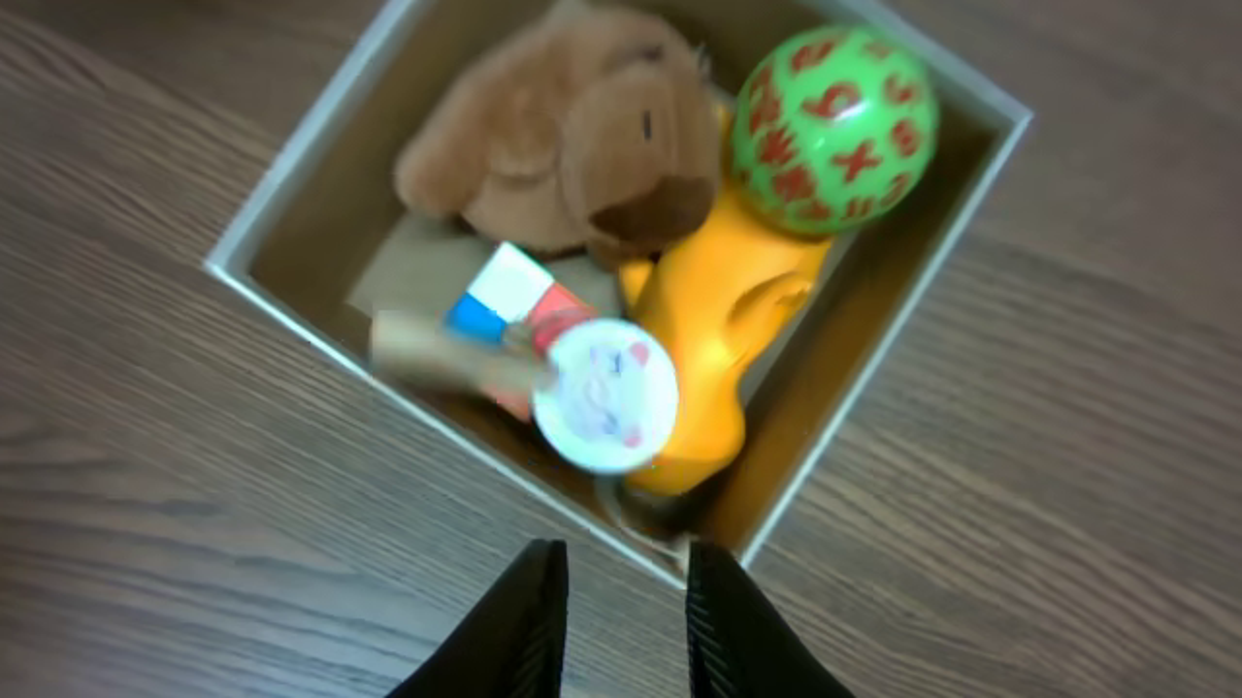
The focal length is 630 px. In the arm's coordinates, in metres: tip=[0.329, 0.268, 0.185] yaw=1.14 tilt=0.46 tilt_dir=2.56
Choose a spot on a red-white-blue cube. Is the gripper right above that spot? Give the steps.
Red-white-blue cube: at (509, 301)
Going straight down, the gripper lands at: (591, 459)
Gap right in the image: about -0.030 m
Gap up in the image: about 0.055 m
Image right, in the arm's axes = (cos(yaw), sin(yaw)) = (cos(1.14), sin(1.14)) = (0.418, 0.909)
Image up, in the arm's axes = (-sin(yaw), cos(yaw)) = (-0.909, 0.418)
Move = gap right * image right + gap up * image up = -0.030 * (0.418, 0.909) + 0.055 * (-0.909, 0.418) = (-0.063, -0.004) m
Target = tip + move = (0.329, 0.268) + (-0.063, -0.004) = (0.266, 0.264) m
Distance to move = sqrt((-0.063)^2 + (-0.004)^2) = 0.063 m
Lined up (within 0.02 m)? 0.063 >= 0.02, so no
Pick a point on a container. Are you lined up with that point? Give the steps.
Container: at (311, 175)
Going straight down, the gripper lands at: (591, 459)
Gap right in the image: about -0.092 m
Gap up in the image: about 0.093 m
Image right, in the arm's axes = (cos(yaw), sin(yaw)) = (cos(1.14), sin(1.14)) = (0.418, 0.909)
Image up, in the arm's axes = (-sin(yaw), cos(yaw)) = (-0.909, 0.418)
Move = gap right * image right + gap up * image up = -0.092 * (0.418, 0.909) + 0.093 * (-0.909, 0.418) = (-0.123, -0.045) m
Target = tip + move = (0.329, 0.268) + (-0.123, -0.045) = (0.206, 0.223) m
Distance to move = sqrt((-0.123)^2 + (-0.045)^2) = 0.131 m
Lined up (within 0.02 m)? 0.131 >= 0.02, so no
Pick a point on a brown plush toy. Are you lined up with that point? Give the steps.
Brown plush toy: at (565, 136)
Going straight down, the gripper lands at: (591, 459)
Gap right in the image: about -0.009 m
Gap up in the image: about 0.105 m
Image right, in the arm's axes = (cos(yaw), sin(yaw)) = (cos(1.14), sin(1.14)) = (0.418, 0.909)
Image up, in the arm's axes = (-sin(yaw), cos(yaw)) = (-0.909, 0.418)
Move = gap right * image right + gap up * image up = -0.009 * (0.418, 0.909) + 0.105 * (-0.909, 0.418) = (-0.099, 0.036) m
Target = tip + move = (0.329, 0.268) + (-0.099, 0.036) = (0.230, 0.304) m
Distance to move = sqrt((-0.099)^2 + 0.036^2) = 0.105 m
Lined up (within 0.02 m)? 0.105 >= 0.02, so no
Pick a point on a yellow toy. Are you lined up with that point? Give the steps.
Yellow toy: at (719, 330)
Going straight down, the gripper lands at: (591, 459)
Gap right in the image: about 0.048 m
Gap up in the image: about 0.044 m
Image right, in the arm's axes = (cos(yaw), sin(yaw)) = (cos(1.14), sin(1.14)) = (0.418, 0.909)
Image up, in the arm's axes = (-sin(yaw), cos(yaw)) = (-0.909, 0.418)
Move = gap right * image right + gap up * image up = 0.048 * (0.418, 0.909) + 0.044 * (-0.909, 0.418) = (-0.020, 0.062) m
Target = tip + move = (0.329, 0.268) + (-0.020, 0.062) = (0.309, 0.330) m
Distance to move = sqrt((-0.020)^2 + 0.062^2) = 0.065 m
Lined up (within 0.02 m)? 0.065 >= 0.02, so no
